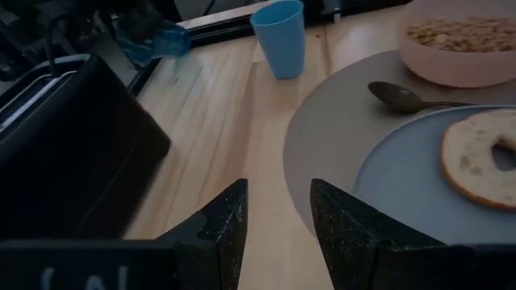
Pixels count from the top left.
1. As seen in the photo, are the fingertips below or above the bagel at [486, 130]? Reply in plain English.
In the photo, the fingertips are below the bagel at [486, 130].
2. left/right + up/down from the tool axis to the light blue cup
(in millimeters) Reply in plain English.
The lateral and vertical move bringing the gripper in line with the light blue cup is 28 millimetres to the right and 74 millimetres up.
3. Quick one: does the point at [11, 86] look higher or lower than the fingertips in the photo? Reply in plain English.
In the photo, the point at [11, 86] appears higher than the fingertips.
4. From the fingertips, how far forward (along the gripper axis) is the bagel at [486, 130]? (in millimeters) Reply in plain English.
For the fingertips to be even with the bagel, the arm must advance 147 millimetres.
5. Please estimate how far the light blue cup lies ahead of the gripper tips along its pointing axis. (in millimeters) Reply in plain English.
For the fingertips to be even with the light blue cup, the arm must advance 305 millimetres.
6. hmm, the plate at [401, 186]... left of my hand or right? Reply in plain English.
The lateral correction needed for the plate is to the right.
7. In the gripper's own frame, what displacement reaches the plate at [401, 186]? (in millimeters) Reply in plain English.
The hand-frame displacement from the fingertips to the plate at [401, 186] is 130 millimetres to the right, 69 millimetres down and 132 millimetres forward.
